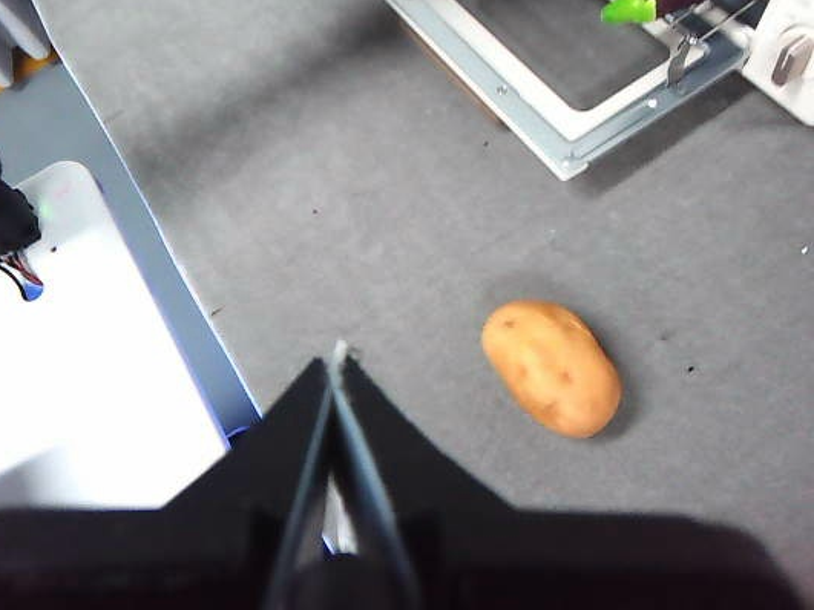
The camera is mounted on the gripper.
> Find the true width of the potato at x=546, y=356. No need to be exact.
I'd say 2 in.
